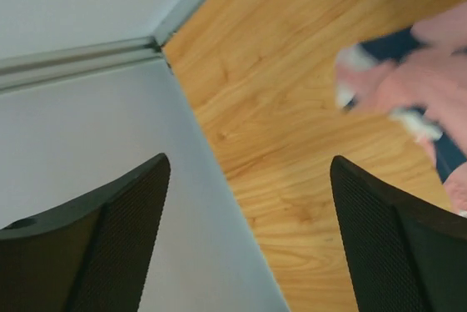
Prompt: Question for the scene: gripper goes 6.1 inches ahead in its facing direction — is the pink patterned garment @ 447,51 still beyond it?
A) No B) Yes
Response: A

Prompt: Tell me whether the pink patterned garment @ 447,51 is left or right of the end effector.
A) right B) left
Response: A

